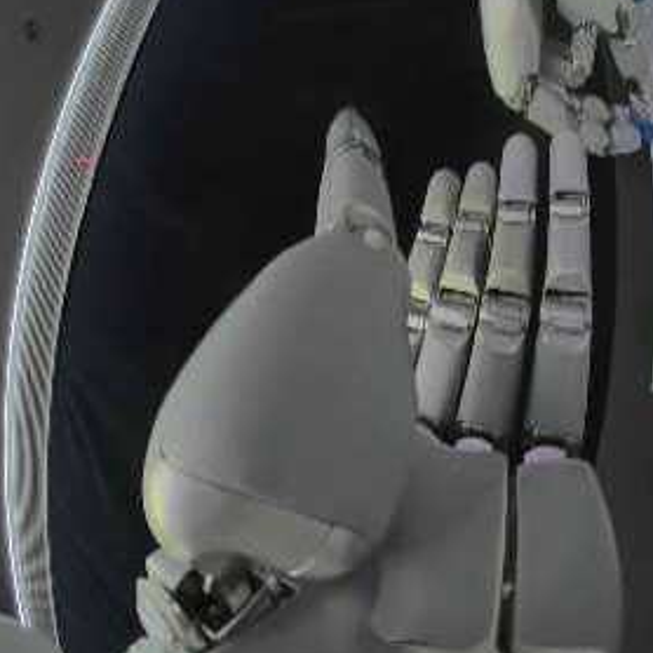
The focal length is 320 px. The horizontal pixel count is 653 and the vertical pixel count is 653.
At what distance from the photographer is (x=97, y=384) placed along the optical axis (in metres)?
0.882

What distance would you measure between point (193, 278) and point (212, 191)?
0.188m

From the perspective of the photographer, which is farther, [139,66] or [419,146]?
[139,66]

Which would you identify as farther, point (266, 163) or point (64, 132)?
point (64, 132)

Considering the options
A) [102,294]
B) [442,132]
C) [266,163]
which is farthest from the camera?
[102,294]

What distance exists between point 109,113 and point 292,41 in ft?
2.864

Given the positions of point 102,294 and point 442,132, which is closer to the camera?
point 442,132

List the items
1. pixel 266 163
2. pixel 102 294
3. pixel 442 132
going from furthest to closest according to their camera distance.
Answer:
pixel 102 294 > pixel 266 163 > pixel 442 132

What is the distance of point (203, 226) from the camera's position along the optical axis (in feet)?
2.554

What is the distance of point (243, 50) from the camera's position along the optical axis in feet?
2.626

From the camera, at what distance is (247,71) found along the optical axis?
2.569ft

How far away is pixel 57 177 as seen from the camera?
960 mm

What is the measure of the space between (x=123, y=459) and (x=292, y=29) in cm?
111.2

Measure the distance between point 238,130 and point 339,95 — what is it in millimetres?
288

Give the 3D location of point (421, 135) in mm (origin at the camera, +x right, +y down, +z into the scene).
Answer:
(203, -318, 605)

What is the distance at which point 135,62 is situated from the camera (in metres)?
1.024

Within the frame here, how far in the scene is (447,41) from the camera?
0.595m

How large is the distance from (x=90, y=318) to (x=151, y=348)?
34.7 cm

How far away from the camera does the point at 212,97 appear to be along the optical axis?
821 millimetres

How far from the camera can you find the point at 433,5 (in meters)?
0.610

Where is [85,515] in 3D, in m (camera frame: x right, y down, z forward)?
(-0.797, 0.558, 0.872)

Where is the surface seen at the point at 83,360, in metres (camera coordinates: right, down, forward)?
(-0.815, 0.135, 0.922)

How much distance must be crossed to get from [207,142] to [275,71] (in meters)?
0.251
